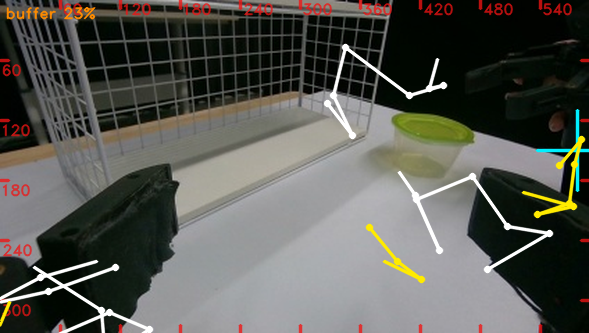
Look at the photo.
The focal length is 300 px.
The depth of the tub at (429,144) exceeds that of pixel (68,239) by 317 millimeters.
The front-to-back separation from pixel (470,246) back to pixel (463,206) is 61 millimeters.
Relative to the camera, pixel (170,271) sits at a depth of 239 millimeters.
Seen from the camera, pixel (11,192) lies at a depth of 311 millimeters.
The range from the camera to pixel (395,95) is 811 millimeters.
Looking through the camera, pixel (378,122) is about 588 millimeters away.
